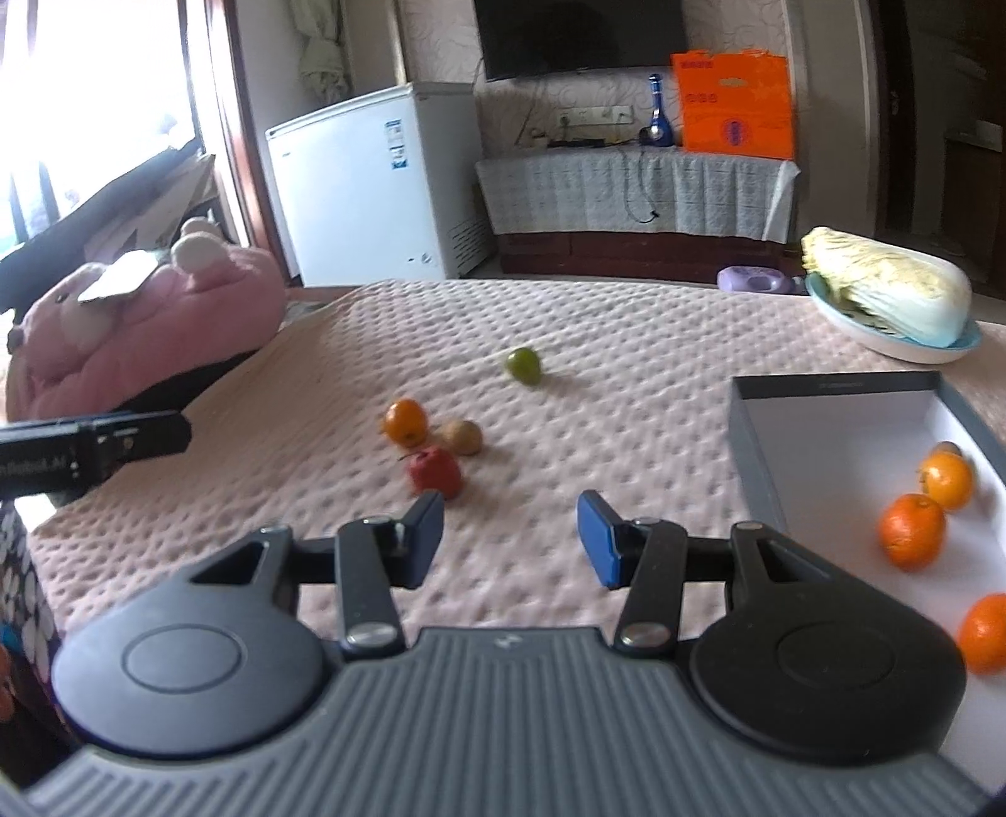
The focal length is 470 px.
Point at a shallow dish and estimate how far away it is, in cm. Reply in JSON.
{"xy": [906, 349], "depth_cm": 28.9}
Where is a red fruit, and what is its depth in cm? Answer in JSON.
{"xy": [434, 472], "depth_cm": 25.8}
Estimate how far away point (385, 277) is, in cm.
192.8
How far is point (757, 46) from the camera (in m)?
1.348
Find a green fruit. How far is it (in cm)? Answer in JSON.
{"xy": [523, 366], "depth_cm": 35.4}
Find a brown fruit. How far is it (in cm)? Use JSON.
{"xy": [460, 436], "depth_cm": 29.1}
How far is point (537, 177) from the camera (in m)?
1.684
